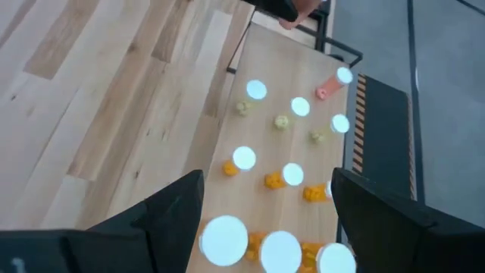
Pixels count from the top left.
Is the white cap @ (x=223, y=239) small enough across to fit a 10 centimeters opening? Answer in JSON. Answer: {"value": true}
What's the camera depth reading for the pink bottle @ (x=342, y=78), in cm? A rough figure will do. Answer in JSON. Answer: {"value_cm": 35}
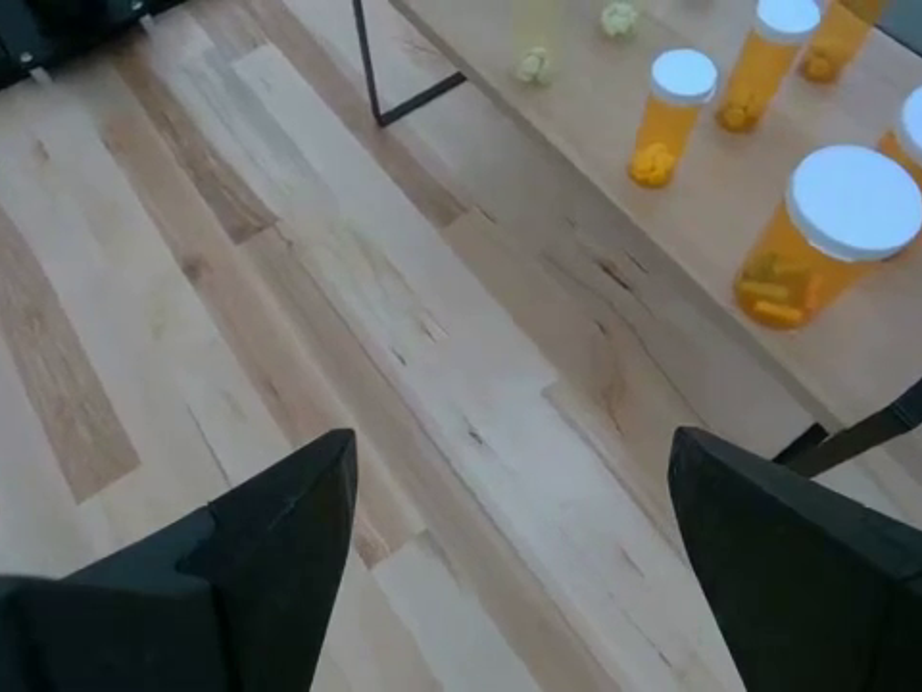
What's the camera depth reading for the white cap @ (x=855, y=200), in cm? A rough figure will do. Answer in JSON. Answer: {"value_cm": 22}
